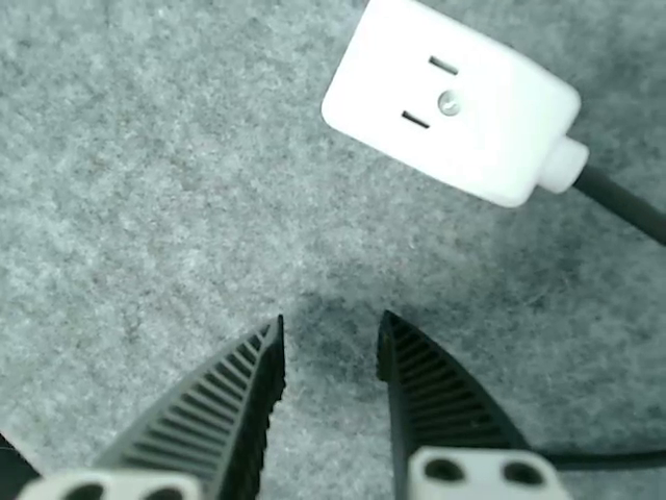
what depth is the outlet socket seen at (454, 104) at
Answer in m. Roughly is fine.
About 0.09 m.

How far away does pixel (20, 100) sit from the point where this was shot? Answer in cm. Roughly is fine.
About 12 cm.

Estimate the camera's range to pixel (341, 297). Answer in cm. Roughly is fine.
About 12 cm.

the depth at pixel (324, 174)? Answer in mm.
About 117 mm.

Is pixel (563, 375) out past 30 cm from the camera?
No.

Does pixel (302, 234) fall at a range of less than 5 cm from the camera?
No.

